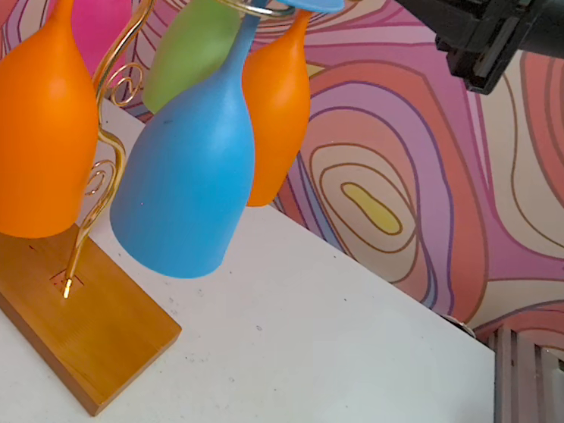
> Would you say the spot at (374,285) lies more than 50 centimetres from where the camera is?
Yes.
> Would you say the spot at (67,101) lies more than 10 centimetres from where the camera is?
Yes.
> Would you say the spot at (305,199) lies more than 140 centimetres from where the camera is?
No.
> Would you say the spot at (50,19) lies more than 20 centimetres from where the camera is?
Yes.
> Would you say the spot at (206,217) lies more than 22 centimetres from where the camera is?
Yes.
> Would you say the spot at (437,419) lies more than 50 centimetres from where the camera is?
Yes.
